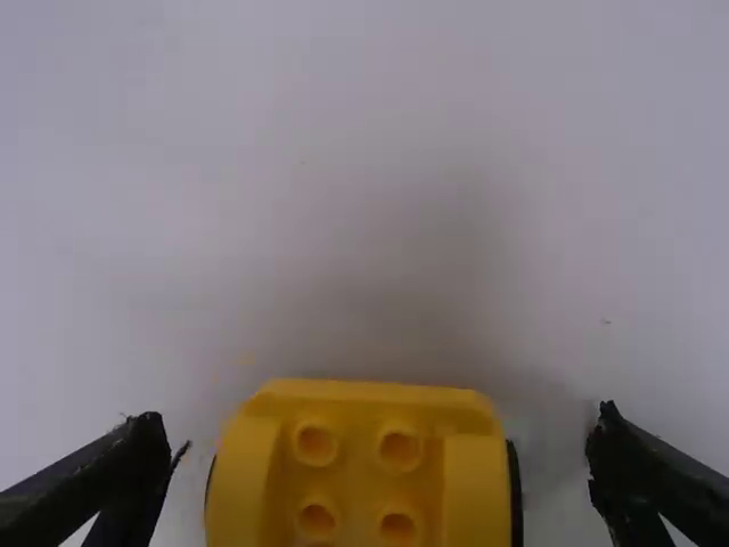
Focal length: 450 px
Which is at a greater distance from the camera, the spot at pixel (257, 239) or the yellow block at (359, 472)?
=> The spot at pixel (257, 239)
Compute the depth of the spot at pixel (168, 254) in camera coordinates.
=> 11.0 centimeters
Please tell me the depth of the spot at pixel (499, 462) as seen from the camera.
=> 7.9 centimeters
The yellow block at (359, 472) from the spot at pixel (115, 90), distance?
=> 10.5 centimeters
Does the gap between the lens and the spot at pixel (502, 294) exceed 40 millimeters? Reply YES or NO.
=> YES
